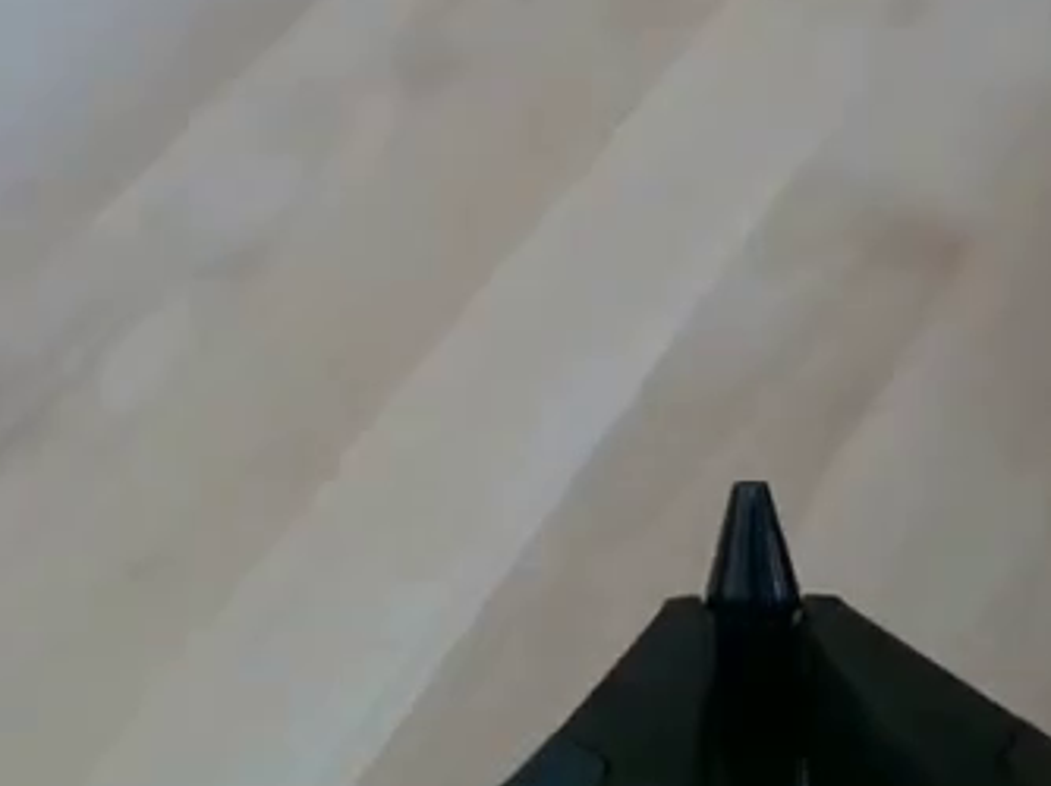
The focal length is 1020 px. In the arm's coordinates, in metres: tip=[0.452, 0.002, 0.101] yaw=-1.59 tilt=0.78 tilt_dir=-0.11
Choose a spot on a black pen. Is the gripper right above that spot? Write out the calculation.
Black pen: at (753, 554)
Going straight down, the gripper lands at: (744, 629)
Offset right in the image ≈ 0.000 m
Offset up in the image ≈ 0.006 m
Image right, in the arm's axes = (cos(yaw), sin(yaw)) = (cos(-1.59), sin(-1.59)) = (-0.019, -1.000)
Image up, in the arm's axes = (-sin(yaw), cos(yaw)) = (1.000, -0.019)
Move = offset right × image right + offset up × image up = 0.000 × (-0.019, -1.000) + 0.006 × (1.000, -0.019) = (0.006, 0.000) m
Target = tip + move = (0.452, 0.002) + (0.006, 0.000) = (0.458, 0.002) m
Distance to move = √(0.006² + 0.000²) = 0.006 m
Lined up (within 0.02 m)? 0.006 < 0.02, so yes
